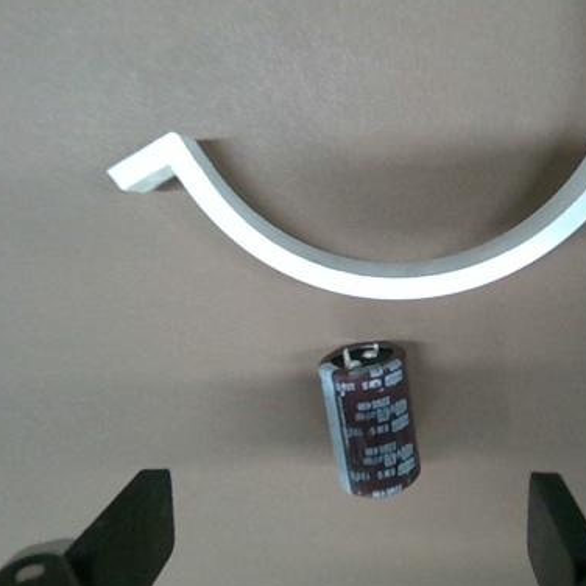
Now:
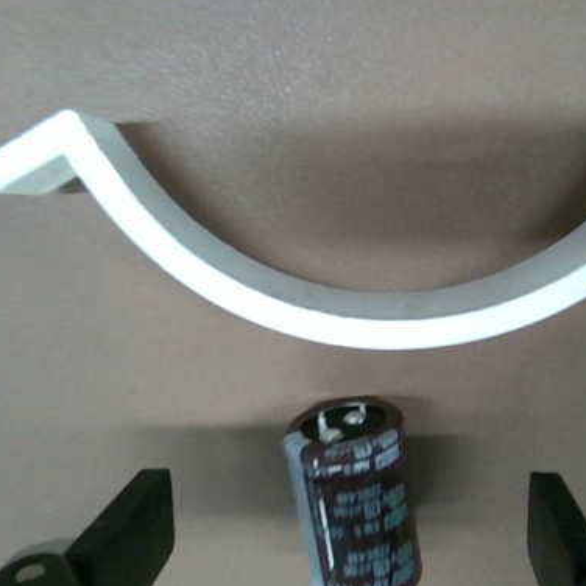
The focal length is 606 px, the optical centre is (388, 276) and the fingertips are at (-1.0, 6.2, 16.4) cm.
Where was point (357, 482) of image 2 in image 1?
[372, 394]
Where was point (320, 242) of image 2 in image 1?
[344, 225]
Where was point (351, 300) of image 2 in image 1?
[368, 266]
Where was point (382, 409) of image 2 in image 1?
[390, 348]
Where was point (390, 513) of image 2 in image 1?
[396, 419]
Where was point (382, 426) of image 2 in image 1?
[390, 357]
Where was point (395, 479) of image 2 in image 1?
[399, 395]
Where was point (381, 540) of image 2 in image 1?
[389, 439]
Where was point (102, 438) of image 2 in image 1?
[179, 379]
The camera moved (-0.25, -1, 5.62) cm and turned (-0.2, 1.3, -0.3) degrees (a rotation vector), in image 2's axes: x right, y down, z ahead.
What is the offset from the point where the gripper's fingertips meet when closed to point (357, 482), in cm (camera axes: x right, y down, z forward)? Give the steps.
Same point in image 1: (372, 394)
Lens distortion: small
Without the rotation = (372, 394) rotated by (0.2, -1.3, 0.3) degrees = (358, 392)
Parallax in y = 392 - 482 = -90 px
Pixels from centre = 392 - 276 = 116 px
Depth = (focal length · move down - pixels from centre · move ahead) / parallax = (606 · (-1) - 116 · 5.62) / (-90) = (-606 - 651.92) / (-90) = -1257.92 / (-90) = 14.0 cm
Right of the camera = (x - centre x) · depth / focal length = (357 - 388) · 14.0 / 606 = -0.7 cm
Down from the camera = (y - centre y) · depth / focal length = (482 - 276) · 14.0 / 606 = 4.8 cm
From the fingertips = (right, down, depth) - fingertips = (-0.7, 4.8, 14.0) - (-1.0, 6.2, 16.4) = (0.3, -1.4, -2.4) cm
Between the fingers? maybe
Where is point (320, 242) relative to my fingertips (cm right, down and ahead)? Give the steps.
Same point in image 1: (344, 225)
Lens distortion: small
Without the rotation = (344, 225) rotated by (0.2, -1.3, 0.3) degrees = (330, 223)
Parallax in y = 223 - 242 = -19 px
Pixels from centre = 223 - 276 = -53 px
Depth = (focal length · move down - pixels from centre · move ahead) / parallax = (606 · (-1) - (-53) · 5.62) / (-19) = (-606 - (-297.86)) / (-19) = -308.14 / (-19) = 16.2 cm
Right of the camera = (x - centre x) · depth / focal length = (320 - 388) · 16.2 / 606 = -1.8 cm
Down from the camera = (y - centre y) · depth / focal length = (242 - 276) · 16.2 / 606 = -0.9 cm
From the fingertips = (right, down, depth) - fingertips = (-1.8, -0.9, 16.2) - (-1.0, 6.2, 16.4) = (-0.8, -7.1, -0.2) cm
Between the fingers? no
